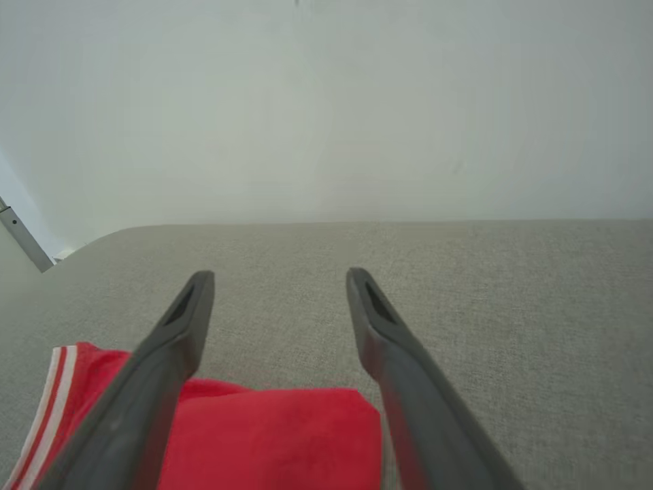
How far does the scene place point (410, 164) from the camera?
1.600 ft

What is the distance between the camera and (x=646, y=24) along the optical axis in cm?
34.1

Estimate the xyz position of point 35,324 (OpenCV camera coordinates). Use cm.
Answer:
(-33.5, 9.1, 34.1)

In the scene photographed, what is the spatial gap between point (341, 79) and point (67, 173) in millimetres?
684

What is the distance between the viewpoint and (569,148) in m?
0.413

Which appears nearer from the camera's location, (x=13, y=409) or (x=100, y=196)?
(x=13, y=409)

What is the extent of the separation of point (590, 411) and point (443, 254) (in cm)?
15.6

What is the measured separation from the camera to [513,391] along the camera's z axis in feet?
0.555

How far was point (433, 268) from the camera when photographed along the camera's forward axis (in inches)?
10.78

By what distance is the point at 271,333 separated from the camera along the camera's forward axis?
0.242m

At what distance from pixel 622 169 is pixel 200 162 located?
607 millimetres

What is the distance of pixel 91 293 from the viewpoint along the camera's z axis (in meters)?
0.368

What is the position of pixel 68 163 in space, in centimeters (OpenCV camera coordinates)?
(-59.3, -19.0, 71.8)

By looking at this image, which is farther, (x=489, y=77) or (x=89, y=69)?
(x=89, y=69)

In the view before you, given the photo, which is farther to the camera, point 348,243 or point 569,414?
point 348,243

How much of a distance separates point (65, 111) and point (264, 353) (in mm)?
740

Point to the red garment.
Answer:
(266, 436)

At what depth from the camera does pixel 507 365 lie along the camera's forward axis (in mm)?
183
